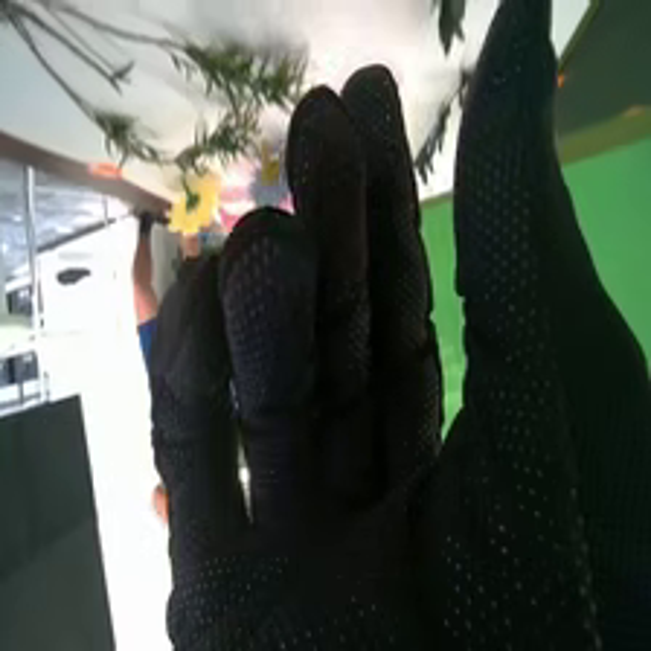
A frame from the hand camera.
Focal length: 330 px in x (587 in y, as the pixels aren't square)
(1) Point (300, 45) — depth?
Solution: 0.161 meters
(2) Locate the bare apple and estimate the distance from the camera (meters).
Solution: bare apple not found
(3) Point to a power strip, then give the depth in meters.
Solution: not found
